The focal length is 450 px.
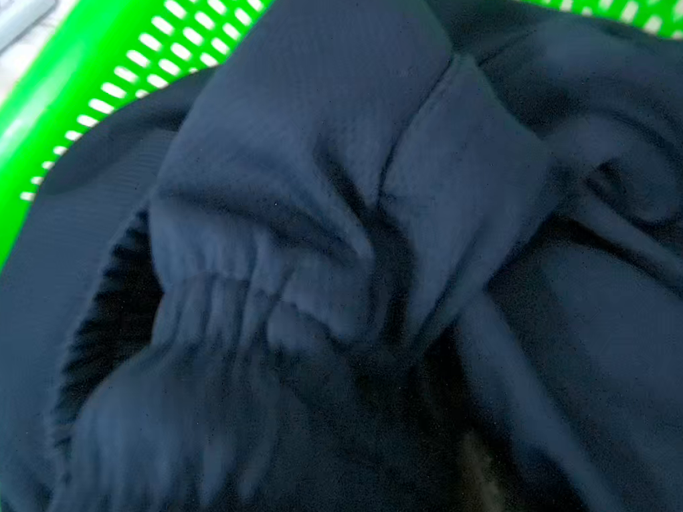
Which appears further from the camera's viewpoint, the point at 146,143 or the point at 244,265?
the point at 146,143

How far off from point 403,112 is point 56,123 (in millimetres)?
140

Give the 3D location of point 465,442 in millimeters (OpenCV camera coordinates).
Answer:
(24, 32, 88)

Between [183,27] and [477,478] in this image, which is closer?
[477,478]

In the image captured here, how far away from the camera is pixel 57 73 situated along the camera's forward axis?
0.15m

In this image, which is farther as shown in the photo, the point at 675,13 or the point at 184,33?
the point at 184,33

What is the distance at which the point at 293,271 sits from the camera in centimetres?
7.7

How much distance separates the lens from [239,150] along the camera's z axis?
82mm

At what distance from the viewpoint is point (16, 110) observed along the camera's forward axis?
15.7 cm

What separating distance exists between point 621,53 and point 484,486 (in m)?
0.10

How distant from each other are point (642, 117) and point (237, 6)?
0.15 meters

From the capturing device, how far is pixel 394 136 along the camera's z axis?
81 mm

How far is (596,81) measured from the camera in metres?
0.10

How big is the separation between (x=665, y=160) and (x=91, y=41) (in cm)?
17.5

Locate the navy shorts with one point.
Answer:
(429, 236)

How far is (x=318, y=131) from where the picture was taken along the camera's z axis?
3.13 inches

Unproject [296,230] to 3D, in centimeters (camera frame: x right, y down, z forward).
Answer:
(-0.8, -0.5, 8.1)

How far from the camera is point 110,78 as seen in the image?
0.16m
